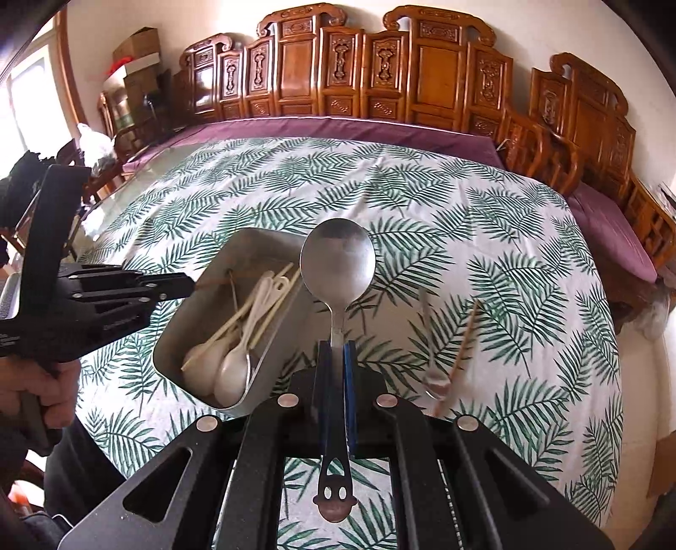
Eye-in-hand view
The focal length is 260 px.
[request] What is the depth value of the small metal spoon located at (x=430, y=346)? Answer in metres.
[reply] 0.266
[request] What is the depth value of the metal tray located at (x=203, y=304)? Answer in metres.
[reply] 0.281
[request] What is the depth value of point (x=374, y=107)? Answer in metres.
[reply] 1.032
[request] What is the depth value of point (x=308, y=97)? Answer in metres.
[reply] 1.093
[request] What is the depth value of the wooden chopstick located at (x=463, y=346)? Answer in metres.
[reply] 0.262
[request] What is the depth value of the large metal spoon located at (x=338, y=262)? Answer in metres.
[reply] 0.146
